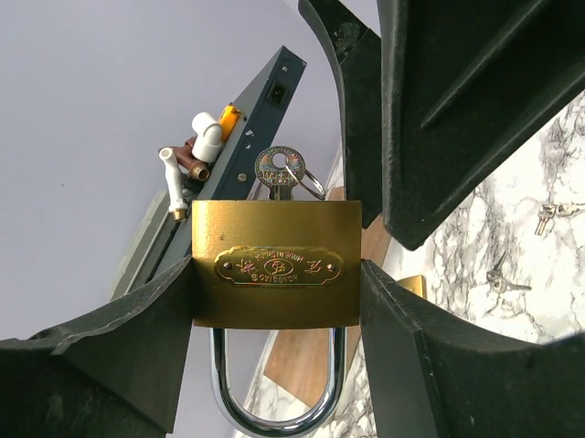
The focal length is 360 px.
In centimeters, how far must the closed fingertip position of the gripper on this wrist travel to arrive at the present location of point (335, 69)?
10.3

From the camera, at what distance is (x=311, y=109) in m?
0.91

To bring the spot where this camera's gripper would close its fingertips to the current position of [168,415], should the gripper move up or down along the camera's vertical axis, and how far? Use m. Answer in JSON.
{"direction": "down", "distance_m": 0.040}

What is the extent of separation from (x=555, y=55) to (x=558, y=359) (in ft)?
0.32

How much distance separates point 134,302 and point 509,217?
50.7 centimetres

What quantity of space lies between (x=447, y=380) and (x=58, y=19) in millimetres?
793

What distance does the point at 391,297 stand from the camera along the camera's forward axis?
10.1 centimetres

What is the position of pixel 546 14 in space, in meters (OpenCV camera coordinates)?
(0.068, -0.057, 0.097)

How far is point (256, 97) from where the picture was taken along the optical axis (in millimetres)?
496

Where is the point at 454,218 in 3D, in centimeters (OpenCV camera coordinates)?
(24.6, -0.7, 54.9)

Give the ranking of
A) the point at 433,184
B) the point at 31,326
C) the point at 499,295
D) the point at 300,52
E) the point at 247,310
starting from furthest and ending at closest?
the point at 300,52
the point at 31,326
the point at 499,295
the point at 247,310
the point at 433,184

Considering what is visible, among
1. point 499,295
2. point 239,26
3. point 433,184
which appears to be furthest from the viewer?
point 239,26

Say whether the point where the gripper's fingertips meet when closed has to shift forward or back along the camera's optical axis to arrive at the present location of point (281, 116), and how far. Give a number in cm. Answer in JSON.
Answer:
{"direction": "forward", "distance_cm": 34.6}

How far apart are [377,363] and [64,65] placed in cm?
72.8

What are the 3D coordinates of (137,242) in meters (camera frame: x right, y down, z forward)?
(-0.251, 0.030, 0.569)

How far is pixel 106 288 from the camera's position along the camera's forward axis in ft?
2.09

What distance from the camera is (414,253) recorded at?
0.58 metres

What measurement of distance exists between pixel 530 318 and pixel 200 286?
1.358 ft

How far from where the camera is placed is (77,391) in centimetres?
6.3

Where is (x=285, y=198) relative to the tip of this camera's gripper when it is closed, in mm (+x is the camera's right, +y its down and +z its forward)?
(2, -29, 1)

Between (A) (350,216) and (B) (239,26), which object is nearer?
(A) (350,216)

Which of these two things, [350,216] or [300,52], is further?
[300,52]

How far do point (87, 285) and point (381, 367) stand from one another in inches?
25.51

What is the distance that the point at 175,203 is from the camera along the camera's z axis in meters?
0.52

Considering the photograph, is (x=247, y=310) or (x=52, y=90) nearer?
(x=247, y=310)

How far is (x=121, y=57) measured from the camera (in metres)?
0.66

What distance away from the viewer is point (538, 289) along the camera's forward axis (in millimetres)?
410
